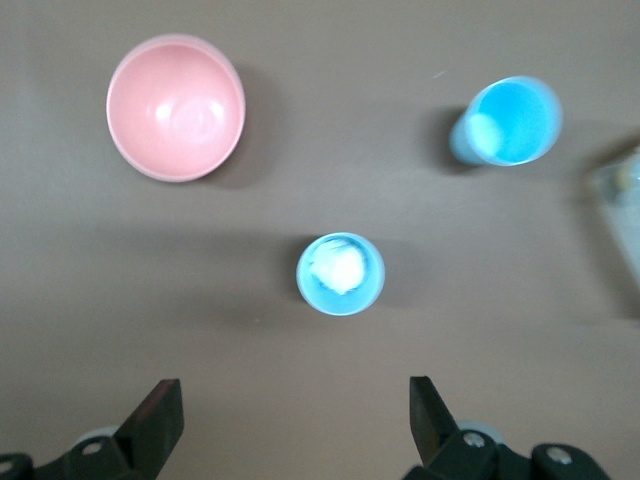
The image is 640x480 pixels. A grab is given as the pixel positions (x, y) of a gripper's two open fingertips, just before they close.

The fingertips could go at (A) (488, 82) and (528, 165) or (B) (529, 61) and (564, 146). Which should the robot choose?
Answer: A

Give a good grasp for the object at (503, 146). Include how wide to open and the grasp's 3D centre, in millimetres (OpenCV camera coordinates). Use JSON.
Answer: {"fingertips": [[469, 95], [504, 173]], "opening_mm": 90, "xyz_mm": [173, -112, 404]}

